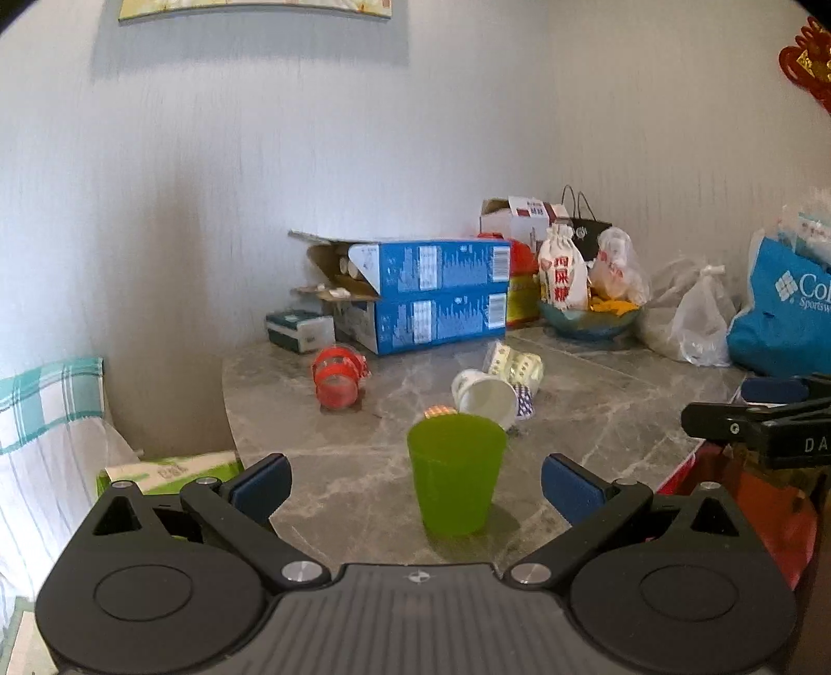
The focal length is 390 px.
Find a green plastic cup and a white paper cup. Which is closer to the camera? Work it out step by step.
Green plastic cup: pixel (451, 444), depth ≈ 29.1 cm
White paper cup: pixel (480, 394), depth ≈ 42.2 cm
Compare the depths: 29.1 < 42.2
Closer: green plastic cup
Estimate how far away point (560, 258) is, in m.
0.74
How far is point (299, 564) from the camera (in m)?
0.06
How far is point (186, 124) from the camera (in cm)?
58.1
